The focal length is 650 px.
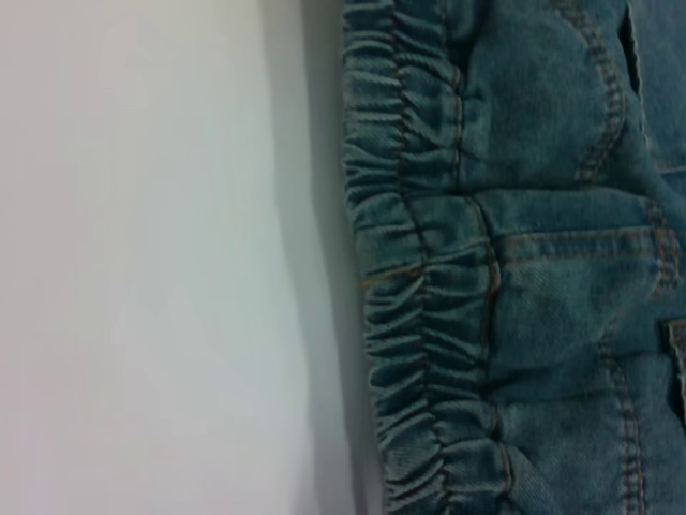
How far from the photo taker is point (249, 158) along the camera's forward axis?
184 millimetres

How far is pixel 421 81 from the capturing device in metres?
0.202

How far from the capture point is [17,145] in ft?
0.510

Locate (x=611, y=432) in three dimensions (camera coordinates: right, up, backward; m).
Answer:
(0.093, -0.058, -0.222)

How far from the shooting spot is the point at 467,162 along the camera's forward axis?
208 mm

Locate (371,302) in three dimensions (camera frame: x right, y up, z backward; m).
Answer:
(0.010, -0.012, -0.189)

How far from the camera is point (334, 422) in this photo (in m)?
0.183

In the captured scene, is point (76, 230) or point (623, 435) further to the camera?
point (623, 435)

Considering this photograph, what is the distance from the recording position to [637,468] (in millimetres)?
227

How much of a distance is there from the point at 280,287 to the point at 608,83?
0.450ft

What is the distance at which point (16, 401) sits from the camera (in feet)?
0.482

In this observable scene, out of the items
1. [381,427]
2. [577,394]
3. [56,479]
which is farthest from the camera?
[577,394]

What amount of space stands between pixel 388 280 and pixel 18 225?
97 millimetres

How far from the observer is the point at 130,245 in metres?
0.164

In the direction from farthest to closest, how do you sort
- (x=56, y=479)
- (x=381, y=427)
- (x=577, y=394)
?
(x=577, y=394) → (x=381, y=427) → (x=56, y=479)

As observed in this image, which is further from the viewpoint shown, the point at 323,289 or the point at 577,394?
the point at 577,394

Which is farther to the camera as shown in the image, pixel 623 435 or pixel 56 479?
pixel 623 435

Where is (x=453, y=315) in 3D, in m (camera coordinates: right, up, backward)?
(0.035, -0.016, -0.195)

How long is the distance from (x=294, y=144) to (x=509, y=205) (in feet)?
0.236

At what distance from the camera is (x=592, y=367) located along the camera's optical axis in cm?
22.7

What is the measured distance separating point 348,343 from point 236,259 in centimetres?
4.1

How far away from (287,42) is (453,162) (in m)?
0.063

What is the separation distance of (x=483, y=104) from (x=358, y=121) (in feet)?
0.146
